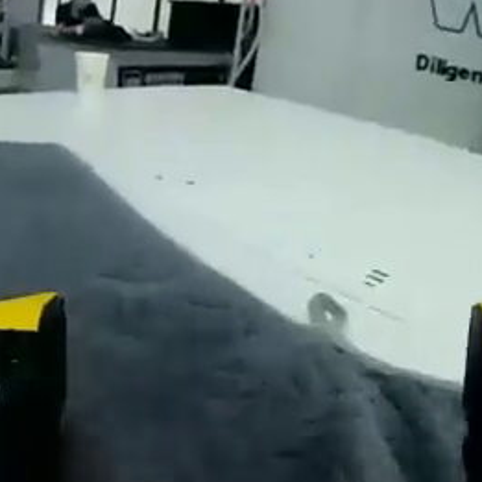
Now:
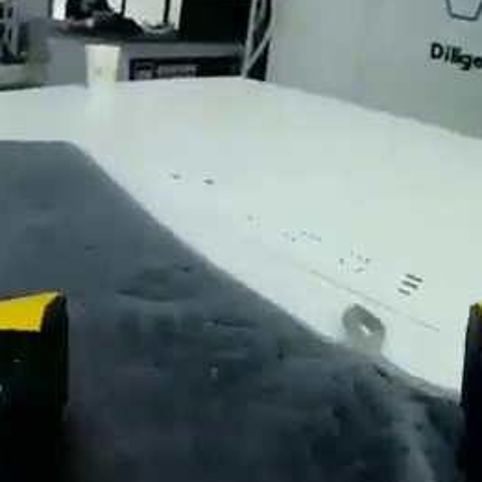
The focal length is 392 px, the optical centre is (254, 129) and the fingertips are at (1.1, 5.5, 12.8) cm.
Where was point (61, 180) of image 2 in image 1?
[52, 179]
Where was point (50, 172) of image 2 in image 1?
[42, 172]
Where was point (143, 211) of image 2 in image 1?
[132, 211]
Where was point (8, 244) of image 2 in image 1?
[3, 241]
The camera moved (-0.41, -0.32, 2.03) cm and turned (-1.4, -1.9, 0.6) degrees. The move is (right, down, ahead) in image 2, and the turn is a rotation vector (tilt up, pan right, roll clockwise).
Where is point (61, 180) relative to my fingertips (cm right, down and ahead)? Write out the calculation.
Match in image 1: (52, 179)
Lens distortion: too large to triangulate
Depth ≈ 29.9 cm
Right of the camera ≈ -16.2 cm
Down from the camera ≈ 4.2 cm
From the fingertips = (right, down, depth) - fingertips = (-16.2, 4.2, 29.9) - (1.1, 5.5, 12.8) = (-17.3, -1.3, 17.1) cm
Would closing now pinch that exact spot? no
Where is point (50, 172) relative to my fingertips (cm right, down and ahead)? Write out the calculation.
Match in image 1: (42, 172)
Lens distortion: too large to triangulate
Depth ≈ 30.9 cm
Right of the camera ≈ -17.9 cm
Down from the camera ≈ 3.7 cm
From the fingertips = (right, down, depth) - fingertips = (-17.9, 3.7, 30.9) - (1.1, 5.5, 12.8) = (-19.0, -1.8, 18.1) cm
Would closing now pinch that exact spot? no
